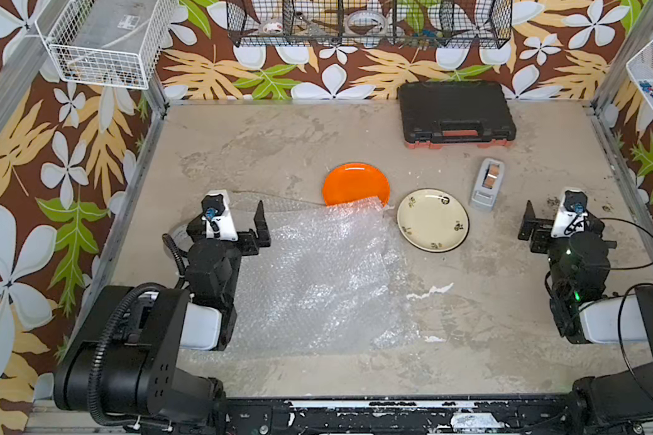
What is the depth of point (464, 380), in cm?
81.0
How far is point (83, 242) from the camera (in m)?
0.927
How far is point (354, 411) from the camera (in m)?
0.781
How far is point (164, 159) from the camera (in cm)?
112.1
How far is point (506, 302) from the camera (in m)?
0.901
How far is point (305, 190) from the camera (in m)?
1.052
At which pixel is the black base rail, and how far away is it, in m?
(254, 429), 0.752 m
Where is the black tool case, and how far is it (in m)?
(433, 114), 1.176 m
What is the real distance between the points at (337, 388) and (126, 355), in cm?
44.8
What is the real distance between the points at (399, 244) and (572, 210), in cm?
33.6
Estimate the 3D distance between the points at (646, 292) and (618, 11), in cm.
77.7
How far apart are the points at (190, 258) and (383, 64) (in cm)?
69.4
